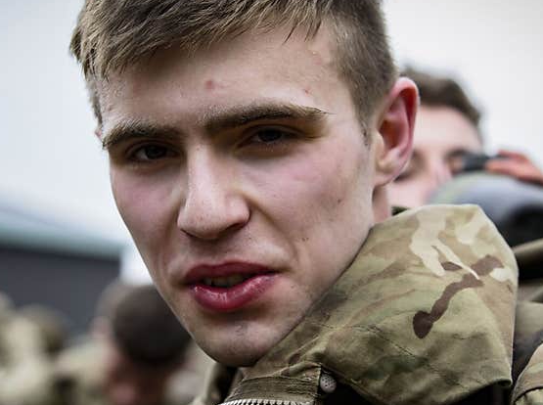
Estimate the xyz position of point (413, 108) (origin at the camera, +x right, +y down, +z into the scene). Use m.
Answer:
(0.33, -0.22, 1.97)

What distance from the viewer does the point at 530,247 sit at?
2.04m

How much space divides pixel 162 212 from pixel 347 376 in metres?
0.51

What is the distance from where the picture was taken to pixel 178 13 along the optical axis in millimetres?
1665

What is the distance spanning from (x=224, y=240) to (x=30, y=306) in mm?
15118

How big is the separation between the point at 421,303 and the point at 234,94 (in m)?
0.53

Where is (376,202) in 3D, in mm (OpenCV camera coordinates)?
(236, 2, 1892)

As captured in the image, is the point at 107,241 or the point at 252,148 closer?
the point at 252,148

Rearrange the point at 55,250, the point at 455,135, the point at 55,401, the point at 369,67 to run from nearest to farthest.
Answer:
1. the point at 369,67
2. the point at 455,135
3. the point at 55,401
4. the point at 55,250

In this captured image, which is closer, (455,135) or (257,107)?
(257,107)

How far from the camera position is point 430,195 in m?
2.92

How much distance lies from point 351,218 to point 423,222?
5.8 inches

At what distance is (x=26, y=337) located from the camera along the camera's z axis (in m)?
9.17

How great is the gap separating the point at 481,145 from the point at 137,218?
84.9 inches

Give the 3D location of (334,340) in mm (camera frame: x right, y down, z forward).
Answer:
(116, 257, 1546)

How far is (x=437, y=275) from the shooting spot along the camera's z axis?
1592 millimetres

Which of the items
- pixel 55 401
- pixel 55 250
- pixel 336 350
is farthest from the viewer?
pixel 55 250

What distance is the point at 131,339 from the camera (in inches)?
229

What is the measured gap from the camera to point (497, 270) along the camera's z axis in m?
1.68

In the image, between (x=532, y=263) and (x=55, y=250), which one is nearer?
(x=532, y=263)

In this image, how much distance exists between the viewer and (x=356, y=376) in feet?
4.96

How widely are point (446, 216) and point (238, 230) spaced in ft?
1.46

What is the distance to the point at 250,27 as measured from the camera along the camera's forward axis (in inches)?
65.4
